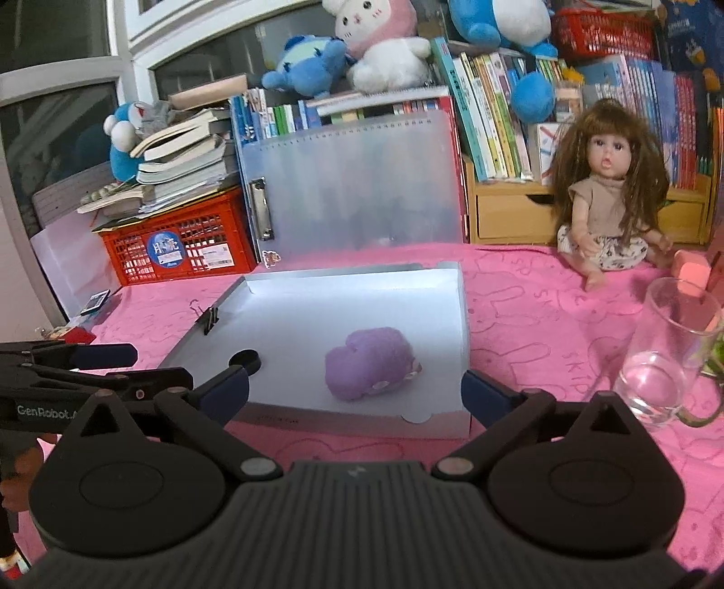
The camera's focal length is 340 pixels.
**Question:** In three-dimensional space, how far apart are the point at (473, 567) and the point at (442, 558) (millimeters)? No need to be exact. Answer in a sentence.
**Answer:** The straight-line distance between the point at (473, 567) and the point at (442, 558) is 5 mm.

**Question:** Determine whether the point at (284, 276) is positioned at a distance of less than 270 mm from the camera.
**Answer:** no

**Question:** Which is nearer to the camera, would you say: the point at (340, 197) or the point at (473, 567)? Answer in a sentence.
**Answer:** Weighing the point at (340, 197) against the point at (473, 567) for camera distance, the nearer is the point at (473, 567).

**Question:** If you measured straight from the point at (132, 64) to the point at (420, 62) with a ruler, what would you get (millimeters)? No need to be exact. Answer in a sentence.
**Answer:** The distance from the point at (132, 64) to the point at (420, 62) is 762 mm.

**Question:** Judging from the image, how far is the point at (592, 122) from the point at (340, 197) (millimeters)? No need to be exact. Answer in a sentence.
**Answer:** Between the point at (592, 122) and the point at (340, 197), the distance is 388 mm.

